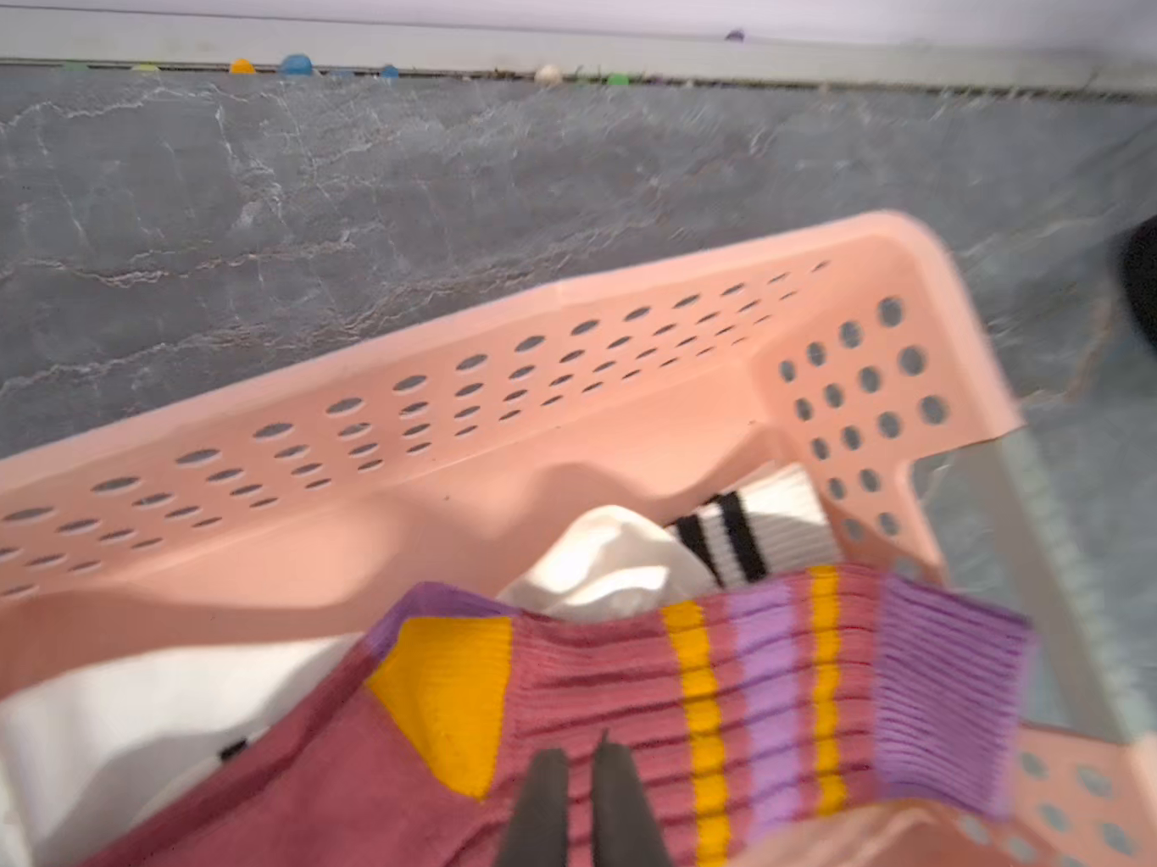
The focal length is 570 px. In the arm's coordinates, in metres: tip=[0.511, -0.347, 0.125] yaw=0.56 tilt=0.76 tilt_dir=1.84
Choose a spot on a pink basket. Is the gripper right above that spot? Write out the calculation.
Pink basket: at (364, 449)
Spot straight below the gripper: (505, 715)
Error right in the image ≈ -0.042 m
Error up in the image ≈ 0.067 m
Image right, in the arm's axes = (cos(yaw), sin(yaw)) = (cos(0.56), sin(0.56)) = (0.847, 0.531)
Image up, in the arm's axes = (-sin(yaw), cos(yaw)) = (-0.531, 0.847)
Move = error right × image right + error up × image up = -0.042 × (0.847, 0.531) + 0.067 × (-0.531, 0.847) = (-0.071, 0.034) m
New position = tip + move = (0.511, -0.347) + (-0.071, 0.034) = (0.440, -0.313) m
Length of the move = √((-0.071)² + 0.034²) = 0.079 m
Lined up (within 0.02 m)? 0.079 ≥ 0.02, so no
